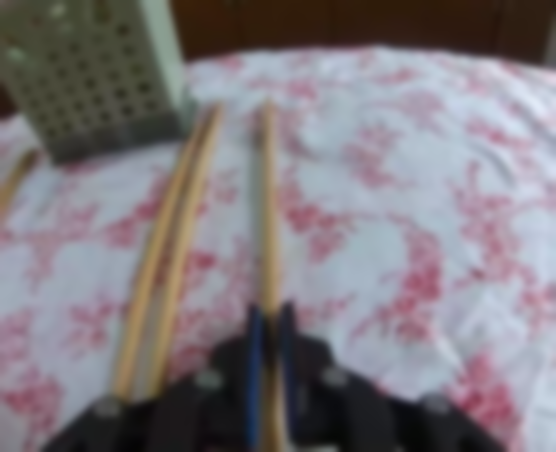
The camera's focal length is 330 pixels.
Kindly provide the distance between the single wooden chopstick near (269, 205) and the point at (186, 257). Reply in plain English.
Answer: A straight line from the single wooden chopstick near (269, 205) to the point at (186, 257) would be 5.0 centimeters long.
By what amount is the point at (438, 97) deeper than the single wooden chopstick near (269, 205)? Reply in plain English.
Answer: Along the viewing axis, the point at (438, 97) lies beyond the single wooden chopstick near (269, 205) by 7.3 centimeters.
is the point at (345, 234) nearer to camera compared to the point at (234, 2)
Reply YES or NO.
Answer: YES.
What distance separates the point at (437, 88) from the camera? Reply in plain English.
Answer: Measured from the camera, the point at (437, 88) is 25.2 centimeters away.
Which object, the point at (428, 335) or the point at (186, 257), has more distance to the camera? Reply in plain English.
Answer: When the point at (428, 335) and the point at (186, 257) are compared by camera distance, the farther is the point at (186, 257).
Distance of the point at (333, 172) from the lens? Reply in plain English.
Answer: Measured from the camera, the point at (333, 172) is 18.9 centimeters away.
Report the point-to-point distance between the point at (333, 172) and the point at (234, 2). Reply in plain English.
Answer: In the real scene, the point at (333, 172) and the point at (234, 2) are separated by 126.7 centimeters, point to point.
